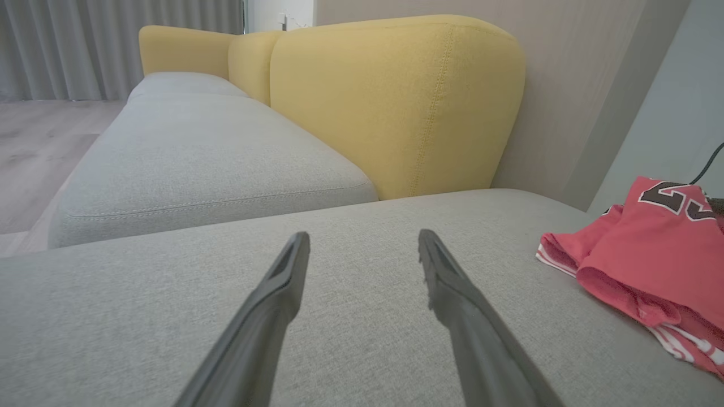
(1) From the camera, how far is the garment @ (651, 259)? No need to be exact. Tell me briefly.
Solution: Depth: 26 cm.
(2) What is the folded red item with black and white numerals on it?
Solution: A piece of clothing, like a jersey
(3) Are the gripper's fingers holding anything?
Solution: No, nothing is between them
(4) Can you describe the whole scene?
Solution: A gripper's two dark fingers reach over a light grey upholstered seat, with a yellow padded backrest behind it. A red garment with numerals lies folded on the right. Grey curtains and a pale wood-look floor are visible in the background on the left.
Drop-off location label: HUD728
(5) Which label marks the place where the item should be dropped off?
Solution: The drop-off location is labelled HUD728.
